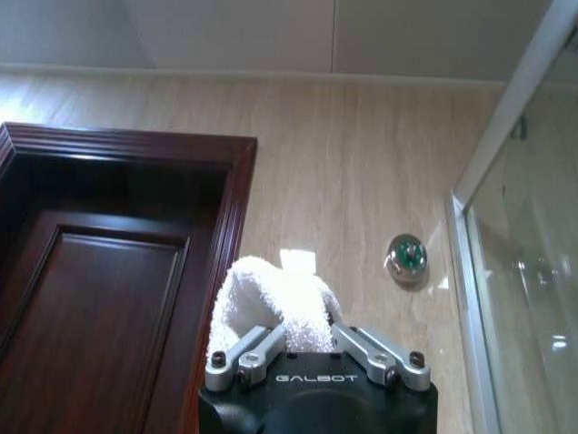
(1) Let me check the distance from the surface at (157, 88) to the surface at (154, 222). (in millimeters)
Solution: Approximately 362 mm.
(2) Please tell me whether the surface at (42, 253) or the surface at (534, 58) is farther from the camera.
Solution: The surface at (42, 253).
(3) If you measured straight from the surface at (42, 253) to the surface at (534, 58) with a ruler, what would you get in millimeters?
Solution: Approximately 1264 mm.
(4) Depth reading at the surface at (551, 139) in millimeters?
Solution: Approximately 493 mm.
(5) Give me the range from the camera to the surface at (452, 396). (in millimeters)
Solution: Approximately 556 mm.
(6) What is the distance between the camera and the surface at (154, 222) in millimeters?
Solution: Approximately 906 mm.
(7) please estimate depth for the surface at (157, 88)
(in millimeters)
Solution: Approximately 1018 mm.
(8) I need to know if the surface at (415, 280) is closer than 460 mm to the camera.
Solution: No.
